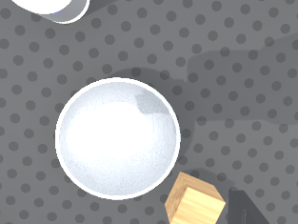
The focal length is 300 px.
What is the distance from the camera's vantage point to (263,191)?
29.7 centimetres

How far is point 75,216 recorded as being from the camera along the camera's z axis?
28.6 cm

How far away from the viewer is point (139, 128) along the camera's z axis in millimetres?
270

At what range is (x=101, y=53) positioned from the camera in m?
0.259

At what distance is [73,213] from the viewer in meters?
0.285

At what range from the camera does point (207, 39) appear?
0.264 meters

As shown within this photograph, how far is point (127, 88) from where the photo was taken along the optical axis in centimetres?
24.8

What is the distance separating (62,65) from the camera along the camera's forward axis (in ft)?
0.846

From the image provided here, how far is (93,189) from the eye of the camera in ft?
0.812
